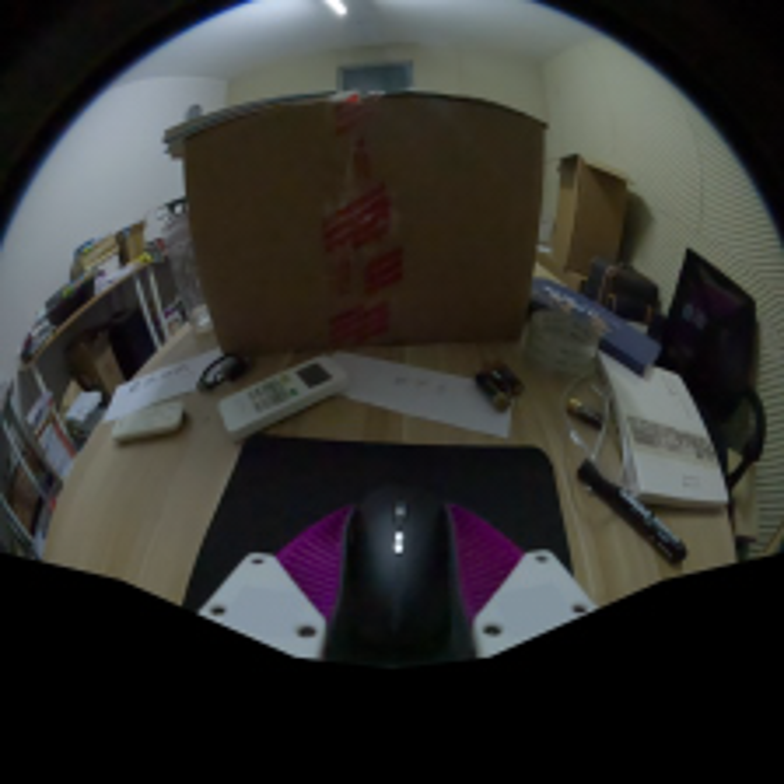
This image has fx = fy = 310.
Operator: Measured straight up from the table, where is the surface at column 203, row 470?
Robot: 0.0 centimetres.
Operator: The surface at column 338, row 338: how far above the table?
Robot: 1.9 centimetres.
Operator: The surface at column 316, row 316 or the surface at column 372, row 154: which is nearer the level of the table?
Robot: The surface at column 316, row 316.
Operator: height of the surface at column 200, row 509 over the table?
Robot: 0.0 centimetres.
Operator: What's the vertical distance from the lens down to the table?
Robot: 19.6 centimetres.
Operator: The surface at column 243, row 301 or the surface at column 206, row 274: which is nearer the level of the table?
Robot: The surface at column 243, row 301.
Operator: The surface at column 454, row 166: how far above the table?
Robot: 22.2 centimetres.
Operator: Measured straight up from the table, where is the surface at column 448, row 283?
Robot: 8.7 centimetres.
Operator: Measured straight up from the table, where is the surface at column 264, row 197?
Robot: 19.9 centimetres.
